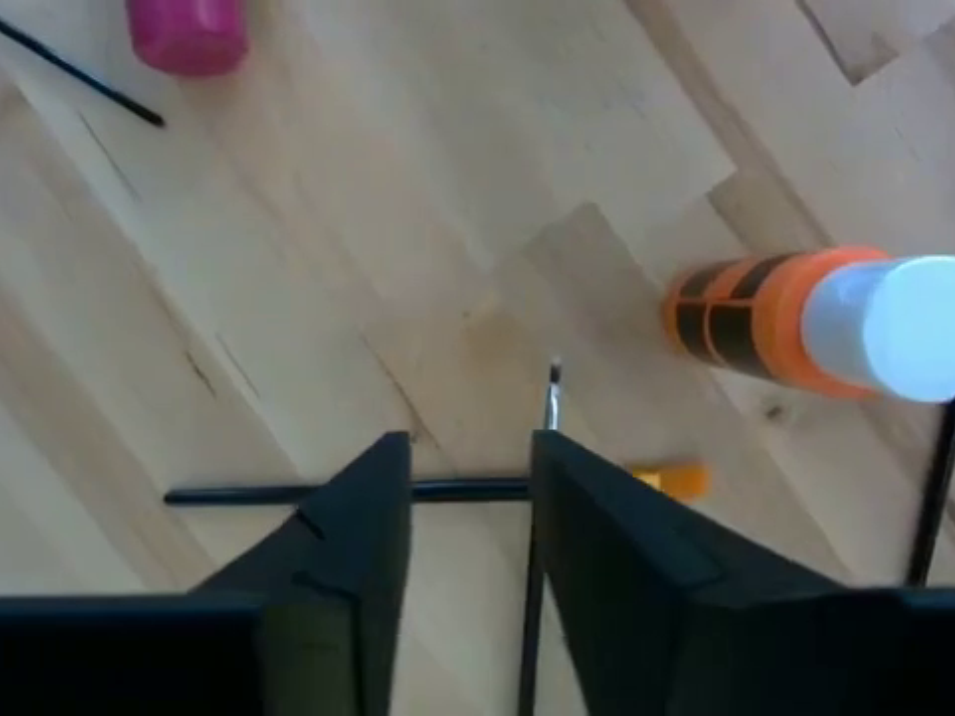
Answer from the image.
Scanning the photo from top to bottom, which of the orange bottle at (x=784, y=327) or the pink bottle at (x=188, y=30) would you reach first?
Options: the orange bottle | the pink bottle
the pink bottle
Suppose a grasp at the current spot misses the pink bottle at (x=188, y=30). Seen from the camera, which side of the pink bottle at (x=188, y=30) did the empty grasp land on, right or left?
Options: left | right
right
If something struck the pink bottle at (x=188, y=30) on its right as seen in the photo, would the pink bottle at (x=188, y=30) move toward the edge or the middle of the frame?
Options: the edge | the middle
the edge
